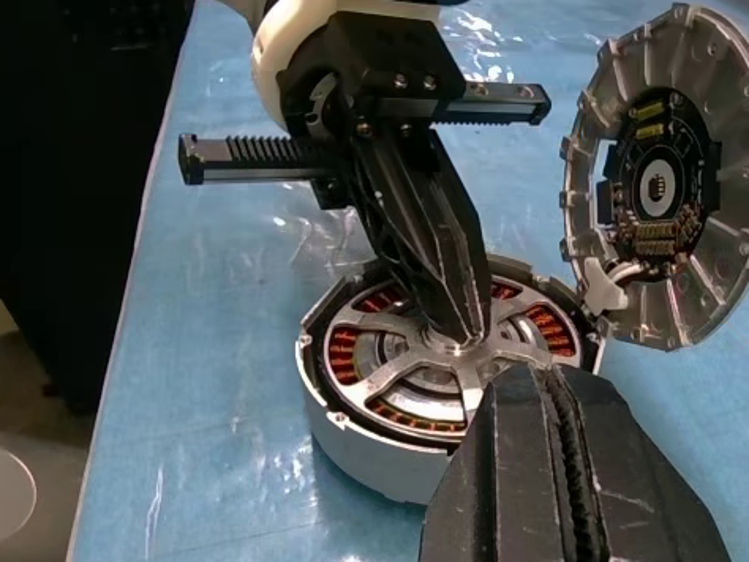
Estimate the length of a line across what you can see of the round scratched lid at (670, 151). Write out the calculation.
Actual size ≈ 8.4 cm
Edges: (670, 10), (670, 349)
Size in the image = 349 − 10 = 339 px
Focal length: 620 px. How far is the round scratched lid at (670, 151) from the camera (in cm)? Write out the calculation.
Depth = focal length × actual size ÷ size in the image = 620 × 8.4 ÷ 339 = 15.4 cm
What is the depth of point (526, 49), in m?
0.52
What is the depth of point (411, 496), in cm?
17.3
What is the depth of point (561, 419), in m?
0.08
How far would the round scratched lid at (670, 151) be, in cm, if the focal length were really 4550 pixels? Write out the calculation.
Depth = focal length × actual size ÷ size in the image = 4550 × 8.4 ÷ 339 = 112.7 cm
